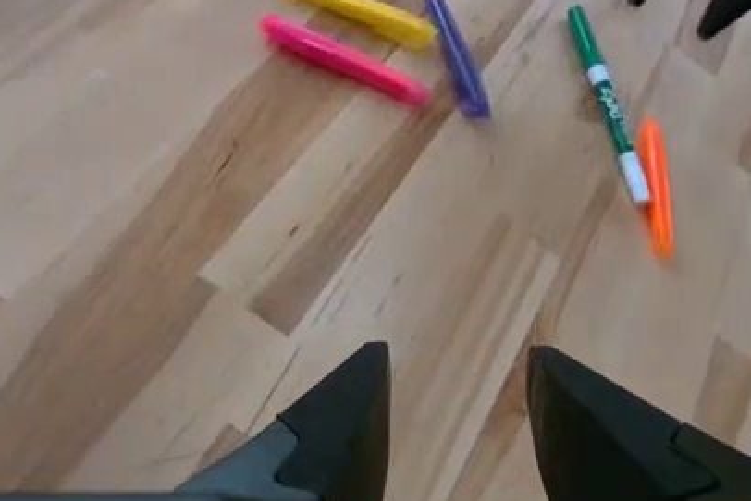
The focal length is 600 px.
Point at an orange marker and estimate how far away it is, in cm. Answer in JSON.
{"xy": [659, 211], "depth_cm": 33.0}
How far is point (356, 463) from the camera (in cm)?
6.9
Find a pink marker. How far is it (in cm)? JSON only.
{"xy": [302, 41], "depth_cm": 29.1}
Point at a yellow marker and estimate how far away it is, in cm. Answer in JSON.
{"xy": [396, 24], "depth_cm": 31.6}
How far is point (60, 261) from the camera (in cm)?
22.3
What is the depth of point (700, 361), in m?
0.307
